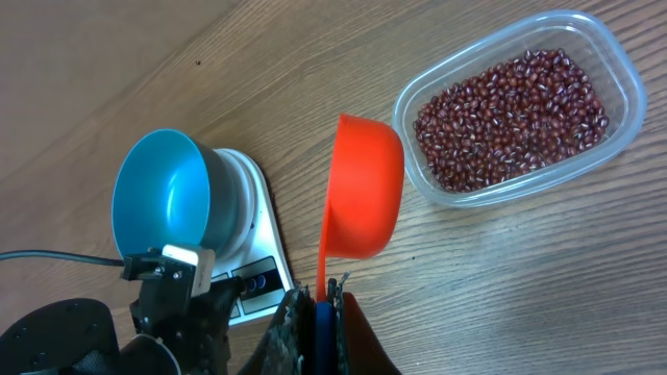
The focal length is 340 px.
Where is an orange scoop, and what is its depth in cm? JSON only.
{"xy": [362, 204], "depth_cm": 11.0}
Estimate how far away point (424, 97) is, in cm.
29.4
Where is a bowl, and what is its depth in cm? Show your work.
Position in the image: (570, 30)
Edge pixels: (483, 38), (550, 186)
Size in the image = sqrt((550 - 483)^2 + (186 - 38)^2) = 162 px
Physical size ≈ 12.2 cm
Depth = focal length * physical size / size in the image = 340 * 12.2 / 162 = 25.6 cm
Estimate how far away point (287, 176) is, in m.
0.418
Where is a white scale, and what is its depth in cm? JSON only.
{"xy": [253, 260], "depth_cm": 39.9}
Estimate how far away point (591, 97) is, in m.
0.251
